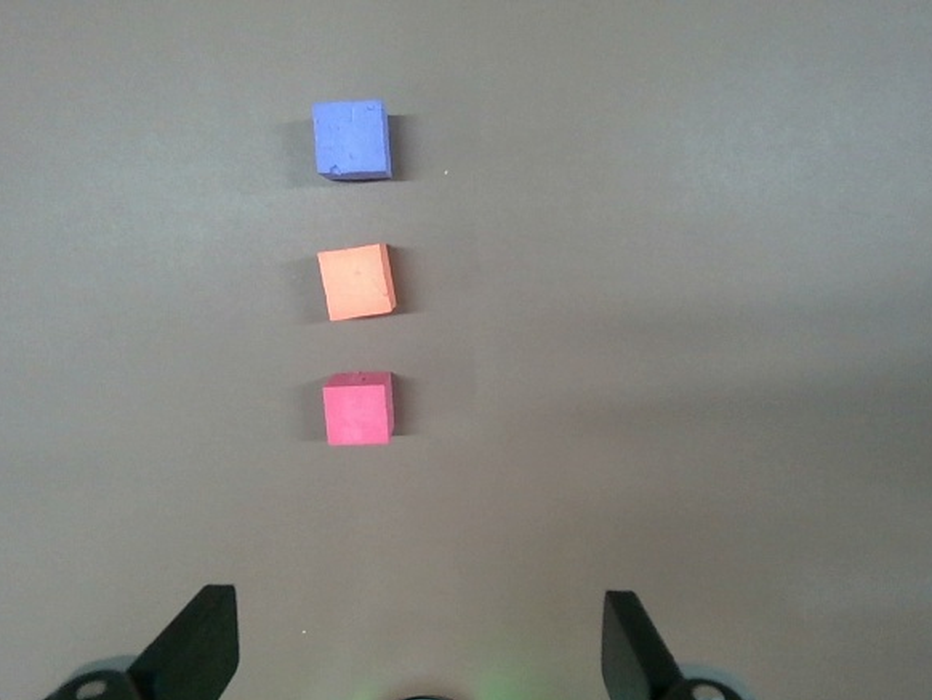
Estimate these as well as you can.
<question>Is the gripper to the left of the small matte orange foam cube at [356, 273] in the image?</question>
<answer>No</answer>
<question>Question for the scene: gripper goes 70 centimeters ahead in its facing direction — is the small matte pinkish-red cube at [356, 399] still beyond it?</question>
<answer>No</answer>
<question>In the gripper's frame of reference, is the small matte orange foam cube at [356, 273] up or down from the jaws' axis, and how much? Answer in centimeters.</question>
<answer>up by 13.4</answer>
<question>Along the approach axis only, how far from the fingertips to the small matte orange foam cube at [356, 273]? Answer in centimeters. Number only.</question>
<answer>41.5</answer>
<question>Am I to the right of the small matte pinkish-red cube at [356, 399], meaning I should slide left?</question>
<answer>Yes</answer>
